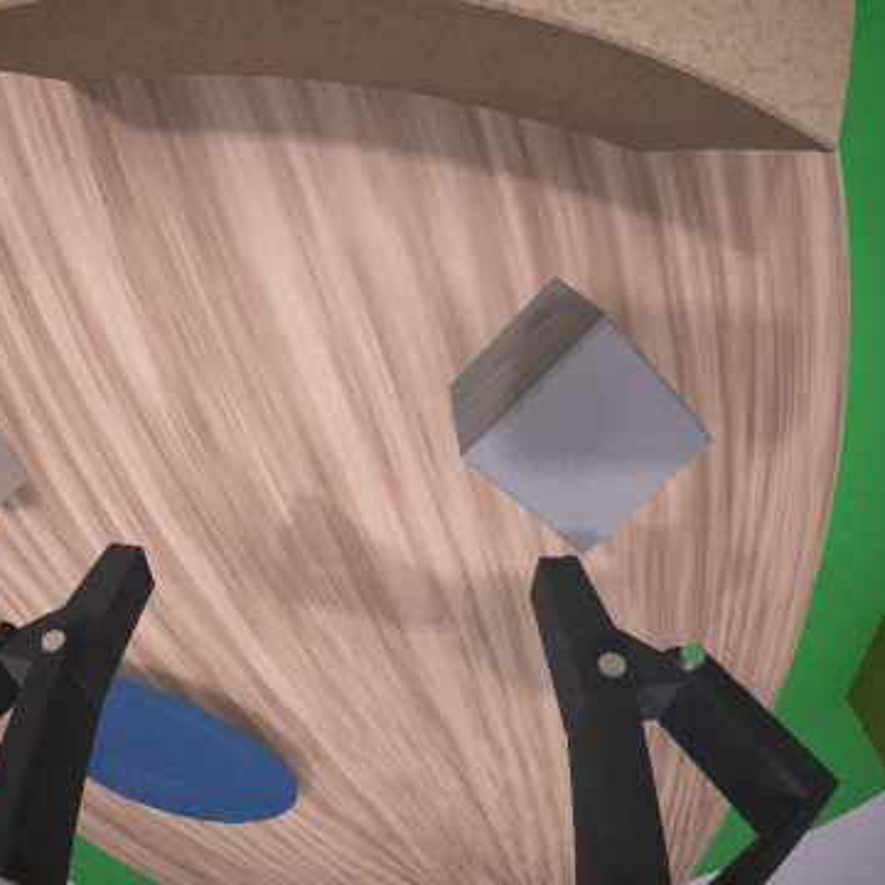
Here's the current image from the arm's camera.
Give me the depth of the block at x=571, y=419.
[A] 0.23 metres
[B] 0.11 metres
[B] 0.11 metres
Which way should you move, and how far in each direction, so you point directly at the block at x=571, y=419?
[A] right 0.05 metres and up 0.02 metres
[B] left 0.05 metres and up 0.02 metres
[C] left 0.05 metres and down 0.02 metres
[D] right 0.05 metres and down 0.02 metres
[A] right 0.05 metres and up 0.02 metres
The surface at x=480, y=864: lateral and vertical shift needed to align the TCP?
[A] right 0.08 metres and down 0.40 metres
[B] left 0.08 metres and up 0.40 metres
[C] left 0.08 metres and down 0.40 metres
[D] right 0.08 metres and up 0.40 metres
[A] right 0.08 metres and down 0.40 metres
